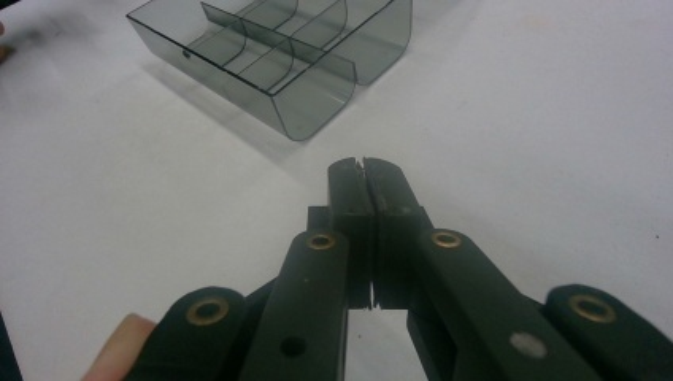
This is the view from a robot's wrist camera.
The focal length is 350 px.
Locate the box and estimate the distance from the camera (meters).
(278, 54), 0.260 m
